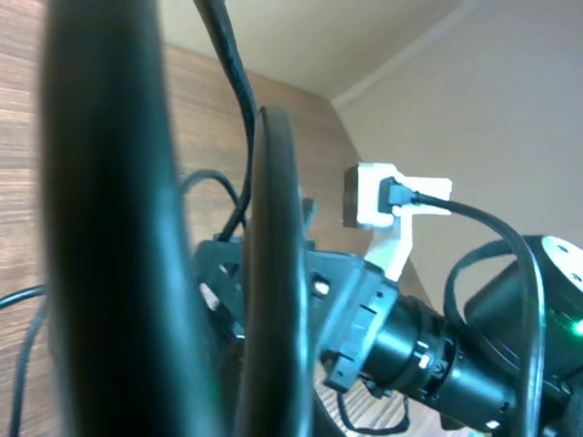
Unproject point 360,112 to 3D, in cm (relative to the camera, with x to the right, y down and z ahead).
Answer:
(16.8, -26.3, 98.8)

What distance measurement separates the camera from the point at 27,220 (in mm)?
322

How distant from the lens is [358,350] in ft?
0.648

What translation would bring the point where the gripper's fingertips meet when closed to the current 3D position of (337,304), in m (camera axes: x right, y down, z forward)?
(0.029, 0.006, 0.091)

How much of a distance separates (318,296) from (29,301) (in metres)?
0.247

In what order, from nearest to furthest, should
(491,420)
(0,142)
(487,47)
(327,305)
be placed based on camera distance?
1. (327,305)
2. (491,420)
3. (0,142)
4. (487,47)

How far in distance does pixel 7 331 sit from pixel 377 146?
849 mm

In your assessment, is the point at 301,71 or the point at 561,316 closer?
the point at 561,316

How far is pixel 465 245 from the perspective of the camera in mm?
872

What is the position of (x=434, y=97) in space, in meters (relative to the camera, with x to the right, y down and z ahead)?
(0.314, -0.267, 0.892)

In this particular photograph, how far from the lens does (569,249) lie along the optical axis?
226 mm

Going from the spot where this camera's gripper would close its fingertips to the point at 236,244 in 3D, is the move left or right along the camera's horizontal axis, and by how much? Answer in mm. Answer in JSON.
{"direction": "left", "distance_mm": 20}

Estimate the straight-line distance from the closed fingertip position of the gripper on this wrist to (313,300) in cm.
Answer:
9.6

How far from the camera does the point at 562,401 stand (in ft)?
0.716

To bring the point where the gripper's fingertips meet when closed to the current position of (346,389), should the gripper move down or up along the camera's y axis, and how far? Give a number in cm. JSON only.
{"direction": "down", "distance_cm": 5.3}

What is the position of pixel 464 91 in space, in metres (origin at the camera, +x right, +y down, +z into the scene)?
(0.365, -0.269, 0.858)

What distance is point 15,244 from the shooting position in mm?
306

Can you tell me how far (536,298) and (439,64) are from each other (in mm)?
805

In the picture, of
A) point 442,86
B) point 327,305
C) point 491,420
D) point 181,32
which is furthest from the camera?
point 442,86

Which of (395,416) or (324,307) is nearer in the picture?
(324,307)

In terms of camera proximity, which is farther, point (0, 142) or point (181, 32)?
point (181, 32)

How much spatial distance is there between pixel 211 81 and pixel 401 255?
0.512m

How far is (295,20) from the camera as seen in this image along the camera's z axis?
0.682 metres

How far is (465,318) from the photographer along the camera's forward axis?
0.789 feet

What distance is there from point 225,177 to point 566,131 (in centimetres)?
65.2

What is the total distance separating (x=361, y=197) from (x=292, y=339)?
0.607 feet

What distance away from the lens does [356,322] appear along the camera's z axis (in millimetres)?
194
